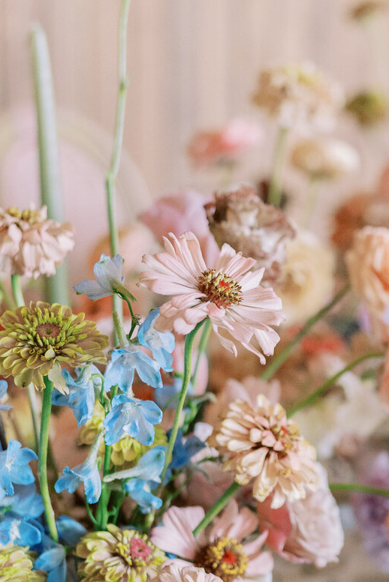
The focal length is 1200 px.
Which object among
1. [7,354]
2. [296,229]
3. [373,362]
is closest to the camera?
[7,354]

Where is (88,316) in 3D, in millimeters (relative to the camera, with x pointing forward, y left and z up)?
(801, 69, -17)

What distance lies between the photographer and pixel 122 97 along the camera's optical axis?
2.31 feet

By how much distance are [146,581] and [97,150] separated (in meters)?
0.75

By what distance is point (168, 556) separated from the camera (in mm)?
657

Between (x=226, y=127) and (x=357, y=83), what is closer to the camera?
(x=226, y=127)

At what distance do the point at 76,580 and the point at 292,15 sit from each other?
1.19m

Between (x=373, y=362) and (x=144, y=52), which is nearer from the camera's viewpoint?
(x=373, y=362)

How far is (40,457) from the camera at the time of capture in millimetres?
639

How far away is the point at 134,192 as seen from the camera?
4.35 feet

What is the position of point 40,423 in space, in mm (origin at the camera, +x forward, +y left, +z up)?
(649, 82, -71)

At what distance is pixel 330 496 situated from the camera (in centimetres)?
69

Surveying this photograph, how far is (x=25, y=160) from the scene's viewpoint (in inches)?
47.4

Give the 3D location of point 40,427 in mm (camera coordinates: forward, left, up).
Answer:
(645, 82, -73)

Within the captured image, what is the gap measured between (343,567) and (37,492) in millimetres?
406

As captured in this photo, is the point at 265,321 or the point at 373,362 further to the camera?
the point at 373,362

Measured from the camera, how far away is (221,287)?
1.91ft

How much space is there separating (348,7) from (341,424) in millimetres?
1064

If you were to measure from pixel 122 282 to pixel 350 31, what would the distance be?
132 centimetres

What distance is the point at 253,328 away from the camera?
22.8 inches

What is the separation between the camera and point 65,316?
587 millimetres

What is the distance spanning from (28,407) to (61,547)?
169mm

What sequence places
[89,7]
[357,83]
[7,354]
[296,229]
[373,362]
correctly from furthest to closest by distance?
[357,83] → [89,7] → [373,362] → [296,229] → [7,354]
